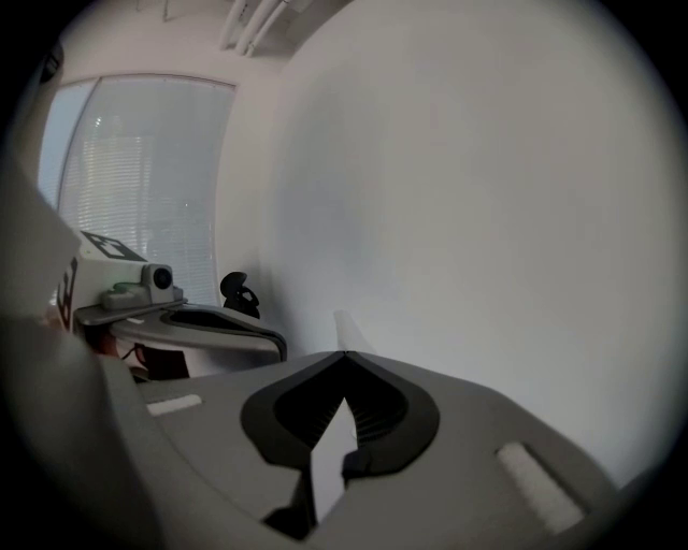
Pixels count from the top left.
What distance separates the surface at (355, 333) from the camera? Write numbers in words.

four hundred ninety-seven millimetres

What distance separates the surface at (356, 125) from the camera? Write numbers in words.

three hundred ninety-one millimetres

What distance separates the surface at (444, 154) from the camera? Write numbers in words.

two hundred fifty-four millimetres

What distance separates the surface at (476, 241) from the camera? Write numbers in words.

two hundred forty-four millimetres

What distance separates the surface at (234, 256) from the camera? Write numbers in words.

one thousand twelve millimetres

